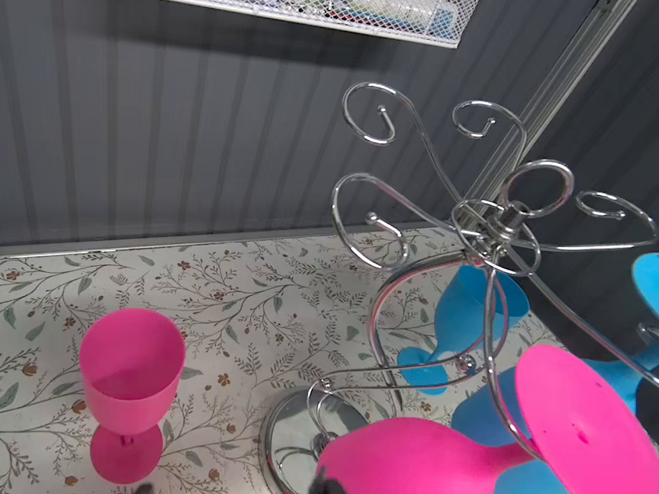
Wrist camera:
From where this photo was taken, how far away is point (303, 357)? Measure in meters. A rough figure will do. Around 0.56 m.
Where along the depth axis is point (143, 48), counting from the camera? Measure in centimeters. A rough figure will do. Around 46 cm.
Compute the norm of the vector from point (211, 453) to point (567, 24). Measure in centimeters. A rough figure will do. Around 83 cm.
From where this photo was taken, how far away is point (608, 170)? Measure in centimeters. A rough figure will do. Around 82 cm.
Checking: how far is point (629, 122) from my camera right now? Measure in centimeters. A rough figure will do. Around 79 cm.
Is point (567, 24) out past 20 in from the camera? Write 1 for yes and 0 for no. 1
